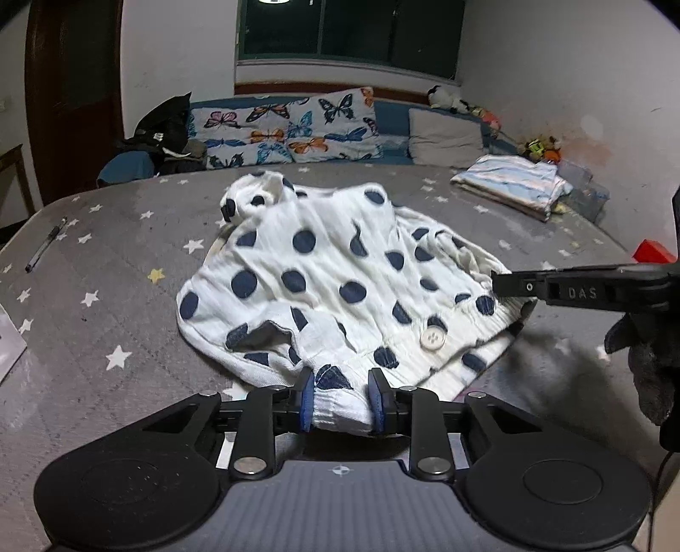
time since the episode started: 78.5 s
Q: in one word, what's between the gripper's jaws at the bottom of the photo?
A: fabric
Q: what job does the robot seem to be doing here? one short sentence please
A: it looks like it's folding or straightening out a polka dot garment.
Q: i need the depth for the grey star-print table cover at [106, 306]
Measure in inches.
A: 9.6
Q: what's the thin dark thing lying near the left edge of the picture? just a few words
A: a pen or marker
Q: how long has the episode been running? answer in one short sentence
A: it's been running for 78.5 seconds.
